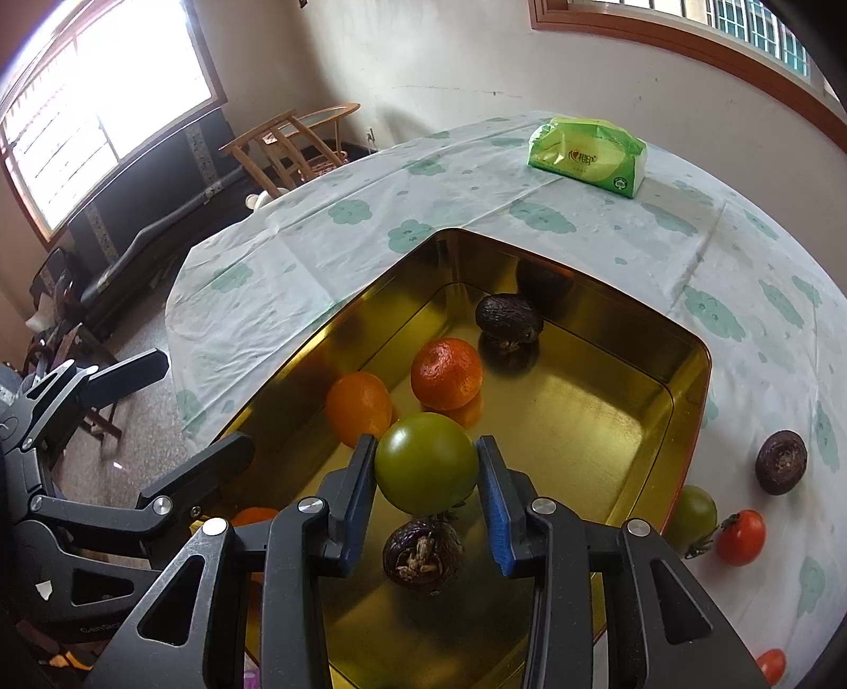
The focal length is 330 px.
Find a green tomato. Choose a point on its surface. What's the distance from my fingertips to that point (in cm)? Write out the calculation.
Where the fingertips would meet: pixel (427, 449), depth ≈ 12.9 cm
Green tomato: pixel (427, 465), depth ≈ 9.8 cm
Forward = object depth − fingertip depth = 9.8 − 12.9 = -3.1 cm
Right of the fingertips ≈ 0.0 cm
Down from the fingertips ≈ -0.3 cm
Distance = √(forward² + right² + down²) = √((-3.1)² + 0.0² + (-0.3)²) = 3.1 cm
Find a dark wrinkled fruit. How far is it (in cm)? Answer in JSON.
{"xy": [422, 556], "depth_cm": 11.7}
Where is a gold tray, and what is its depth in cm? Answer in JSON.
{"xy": [601, 424], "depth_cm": 15.7}
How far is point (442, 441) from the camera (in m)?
0.103
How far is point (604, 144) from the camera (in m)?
0.256
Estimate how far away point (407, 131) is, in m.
1.370
